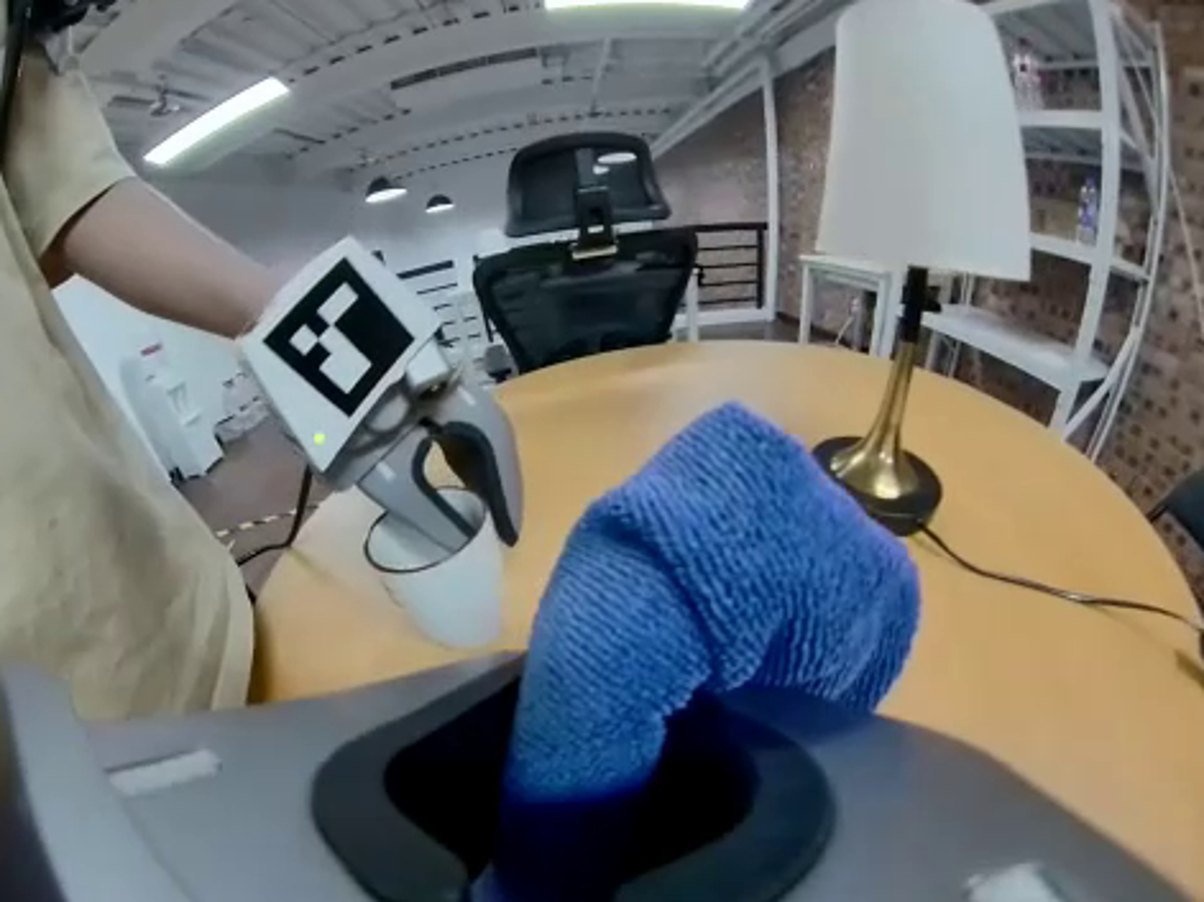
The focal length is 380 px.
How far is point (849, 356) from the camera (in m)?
0.611
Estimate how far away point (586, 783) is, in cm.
7.0
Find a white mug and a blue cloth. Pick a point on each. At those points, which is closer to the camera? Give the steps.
White mug: pixel (446, 591), depth ≈ 21.7 cm
Blue cloth: pixel (724, 573), depth ≈ 6.9 cm
Compare the depths: 6.9 < 21.7
Closer to the camera: blue cloth
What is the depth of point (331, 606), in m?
0.289
